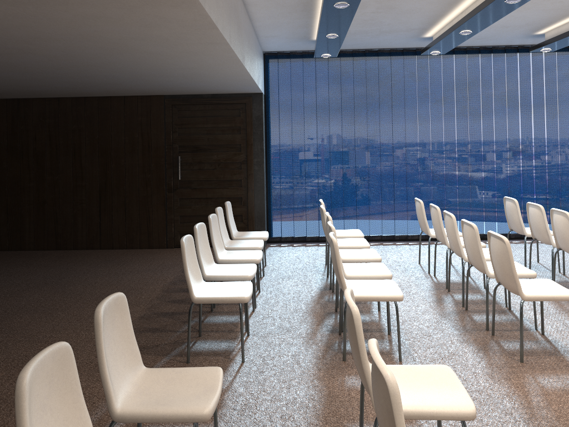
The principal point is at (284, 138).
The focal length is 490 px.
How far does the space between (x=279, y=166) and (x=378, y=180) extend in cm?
162

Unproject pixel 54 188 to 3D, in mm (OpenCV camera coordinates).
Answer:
(-3708, 813, 7840)

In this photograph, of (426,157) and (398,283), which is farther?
(426,157)

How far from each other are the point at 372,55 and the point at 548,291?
196 inches

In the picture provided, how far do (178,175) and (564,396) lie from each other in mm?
5883

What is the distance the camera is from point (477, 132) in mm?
7897

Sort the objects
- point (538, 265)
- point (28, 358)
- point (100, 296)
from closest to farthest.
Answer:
point (28, 358) → point (100, 296) → point (538, 265)

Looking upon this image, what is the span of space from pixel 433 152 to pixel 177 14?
19.0 ft

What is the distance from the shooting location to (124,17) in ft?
10.4

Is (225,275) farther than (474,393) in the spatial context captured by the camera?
Yes

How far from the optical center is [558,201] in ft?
25.8

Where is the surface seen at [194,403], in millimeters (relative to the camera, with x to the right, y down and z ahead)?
(-400, 1180, 2170)

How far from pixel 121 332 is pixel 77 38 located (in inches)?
90.4

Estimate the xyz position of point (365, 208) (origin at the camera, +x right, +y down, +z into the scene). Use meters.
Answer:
(1.33, 1.14, 7.94)

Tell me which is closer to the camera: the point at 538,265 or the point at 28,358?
the point at 28,358

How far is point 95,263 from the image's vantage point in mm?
6857

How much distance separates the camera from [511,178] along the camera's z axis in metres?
7.85

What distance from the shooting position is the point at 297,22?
20.1 ft

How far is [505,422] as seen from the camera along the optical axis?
9.16 feet

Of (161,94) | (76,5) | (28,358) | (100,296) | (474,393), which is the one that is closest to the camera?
(76,5)

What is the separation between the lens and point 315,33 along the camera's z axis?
6726mm

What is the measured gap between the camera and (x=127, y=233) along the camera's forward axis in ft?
25.6

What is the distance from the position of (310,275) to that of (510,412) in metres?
3.29
